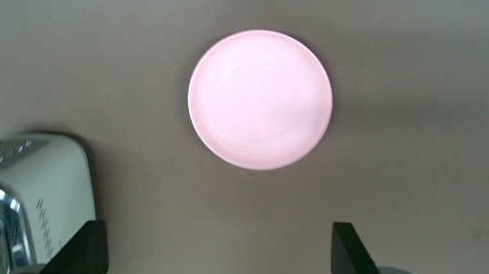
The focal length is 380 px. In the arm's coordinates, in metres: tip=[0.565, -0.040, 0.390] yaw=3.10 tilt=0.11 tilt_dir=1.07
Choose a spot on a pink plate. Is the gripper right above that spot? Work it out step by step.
Pink plate: pixel (261, 91)
Where the gripper would land: (248, 94)
Gap right in the image ≈ 0.018 m
Gap up in the image ≈ 0.005 m
Image right, in the arm's axes = (cos(yaw), sin(yaw)) = (cos(3.10), sin(3.10)) = (-0.999, 0.042)
Image up, in the arm's axes = (-sin(yaw), cos(yaw)) = (-0.042, -0.999)
Move = gap right * image right + gap up * image up = 0.018 * (-0.999, 0.042) + 0.005 * (-0.042, -0.999) = (-0.018, -0.004) m
Goal = tip + move = (0.565, -0.040) + (-0.018, -0.004) = (0.547, -0.044) m
Length of the move = sqrt((-0.018)^2 + (-0.004)^2) = 0.018 m
Lined up (within 0.02 m)? 0.018 < 0.02, so yes
